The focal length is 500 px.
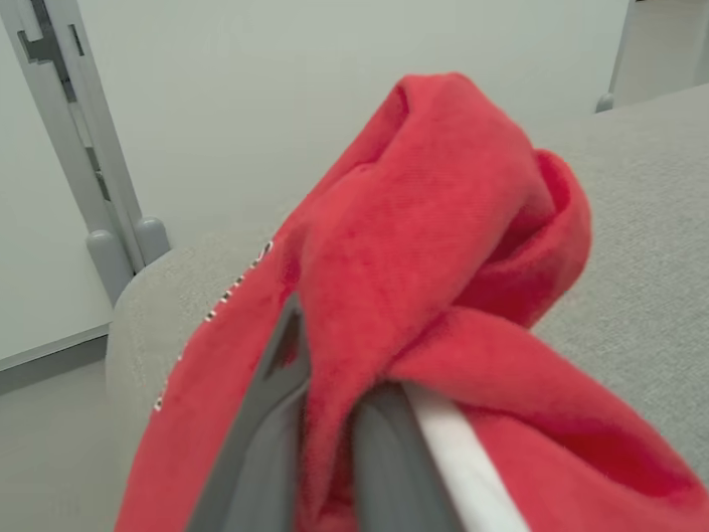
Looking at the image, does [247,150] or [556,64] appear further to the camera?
[556,64]

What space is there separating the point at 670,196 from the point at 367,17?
0.520 m

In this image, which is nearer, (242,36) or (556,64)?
(242,36)

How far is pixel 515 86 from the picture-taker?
952 mm

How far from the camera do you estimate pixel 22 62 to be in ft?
1.862

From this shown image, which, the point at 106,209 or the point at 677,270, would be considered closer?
the point at 677,270

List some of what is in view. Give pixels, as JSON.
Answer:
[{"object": "red garment", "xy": [449, 237]}]

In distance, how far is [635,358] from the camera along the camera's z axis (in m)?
0.270

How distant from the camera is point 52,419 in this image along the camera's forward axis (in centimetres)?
72.1

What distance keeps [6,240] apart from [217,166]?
31.6cm

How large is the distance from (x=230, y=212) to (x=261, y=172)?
0.081 meters

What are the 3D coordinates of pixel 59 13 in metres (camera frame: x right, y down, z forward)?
(-0.349, -0.302, 0.565)

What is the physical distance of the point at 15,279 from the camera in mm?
663

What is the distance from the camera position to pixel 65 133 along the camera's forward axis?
24.58 inches

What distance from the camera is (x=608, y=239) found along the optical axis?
36.4 cm

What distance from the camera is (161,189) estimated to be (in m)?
0.716

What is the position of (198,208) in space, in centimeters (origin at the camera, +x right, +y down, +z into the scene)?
(-24.4, -9.1, 75.7)

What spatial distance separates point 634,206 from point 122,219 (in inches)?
25.09
